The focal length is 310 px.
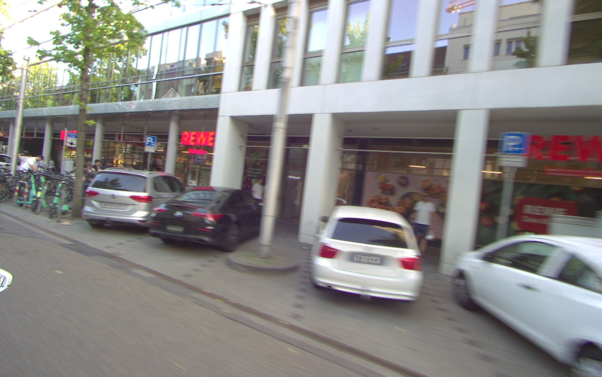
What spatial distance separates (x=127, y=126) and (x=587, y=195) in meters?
20.5

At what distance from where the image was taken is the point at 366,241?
183 inches

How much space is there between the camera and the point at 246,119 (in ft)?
37.0

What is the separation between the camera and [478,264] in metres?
4.91

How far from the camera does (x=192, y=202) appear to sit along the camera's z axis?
6.92m

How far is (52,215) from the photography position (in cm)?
900

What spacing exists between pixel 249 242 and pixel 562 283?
6.85 m

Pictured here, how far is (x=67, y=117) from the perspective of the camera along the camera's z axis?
18081 millimetres

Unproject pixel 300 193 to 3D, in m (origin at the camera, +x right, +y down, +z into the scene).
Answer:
(-0.09, -0.15, 13.70)

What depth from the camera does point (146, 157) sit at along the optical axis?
1998 centimetres

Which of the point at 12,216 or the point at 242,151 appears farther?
the point at 242,151

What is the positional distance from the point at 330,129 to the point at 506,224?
629cm

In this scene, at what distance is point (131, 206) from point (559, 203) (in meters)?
12.1

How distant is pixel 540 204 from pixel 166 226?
10.5 meters

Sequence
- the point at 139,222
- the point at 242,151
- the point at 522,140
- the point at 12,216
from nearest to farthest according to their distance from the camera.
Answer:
1. the point at 522,140
2. the point at 139,222
3. the point at 12,216
4. the point at 242,151

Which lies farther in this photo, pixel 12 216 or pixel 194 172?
pixel 194 172

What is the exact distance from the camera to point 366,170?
40.2 feet

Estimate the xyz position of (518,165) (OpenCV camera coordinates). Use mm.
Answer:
(4405, -614, 6307)

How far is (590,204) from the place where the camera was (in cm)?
881

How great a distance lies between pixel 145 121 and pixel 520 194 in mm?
16351

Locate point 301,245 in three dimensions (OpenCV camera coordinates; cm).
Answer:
(-3, 136, 902)

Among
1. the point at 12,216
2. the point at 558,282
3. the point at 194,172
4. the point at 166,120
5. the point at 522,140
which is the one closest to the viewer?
the point at 558,282
